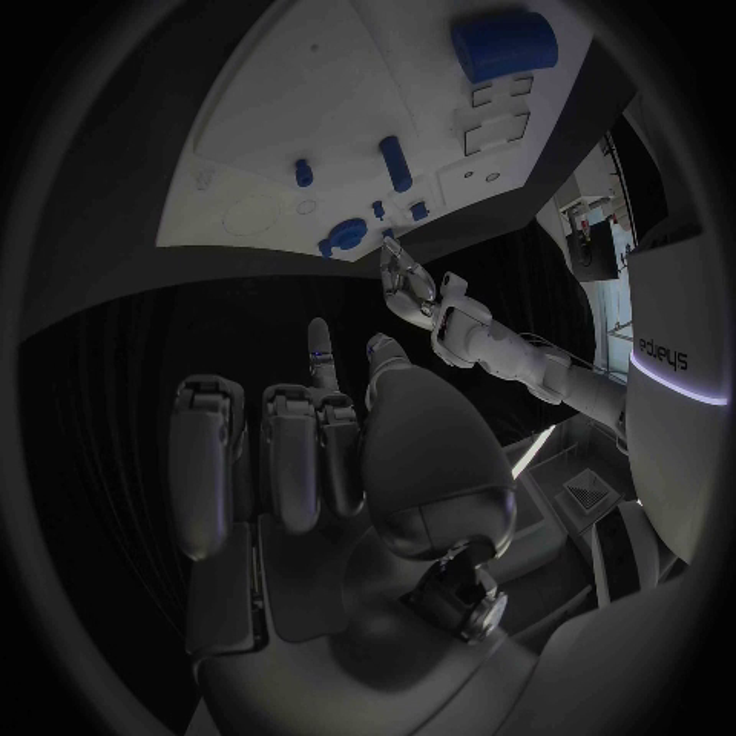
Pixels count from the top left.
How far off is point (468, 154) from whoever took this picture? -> It's roughly 0.147 m from the lens.
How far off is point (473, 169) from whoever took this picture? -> It's roughly 0.195 m from the lens.
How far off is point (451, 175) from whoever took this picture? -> It's roughly 0.206 m from the lens.
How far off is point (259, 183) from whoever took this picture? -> It's roughly 0.139 m from the lens.
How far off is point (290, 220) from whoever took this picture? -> It's roughly 0.215 m from the lens.
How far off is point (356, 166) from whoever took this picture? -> It's roughly 0.150 m from the lens.
